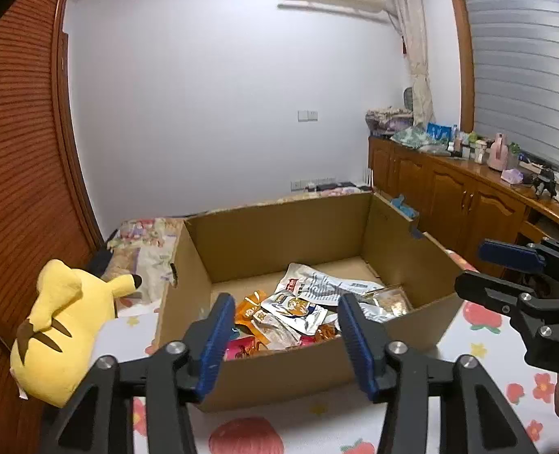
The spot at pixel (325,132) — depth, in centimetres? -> I'd estimate 197.8 cm.
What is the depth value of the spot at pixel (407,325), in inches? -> It's about 7.2 in away.
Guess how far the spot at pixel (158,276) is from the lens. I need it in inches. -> The depth is 33.2 in.
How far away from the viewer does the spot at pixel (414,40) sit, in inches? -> About 53.9 in from the camera.
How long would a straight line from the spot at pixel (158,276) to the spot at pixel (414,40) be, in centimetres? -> Somewhere around 233.3 cm.
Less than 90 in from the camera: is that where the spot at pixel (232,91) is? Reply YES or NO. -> YES
